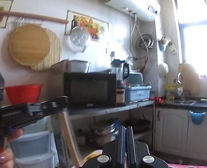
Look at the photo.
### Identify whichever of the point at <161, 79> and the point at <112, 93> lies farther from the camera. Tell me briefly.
The point at <161, 79>, by depth.

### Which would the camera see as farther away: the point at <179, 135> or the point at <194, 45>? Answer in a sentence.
The point at <194, 45> is more distant.

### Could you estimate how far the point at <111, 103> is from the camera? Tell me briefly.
Depth: 1.03 metres.

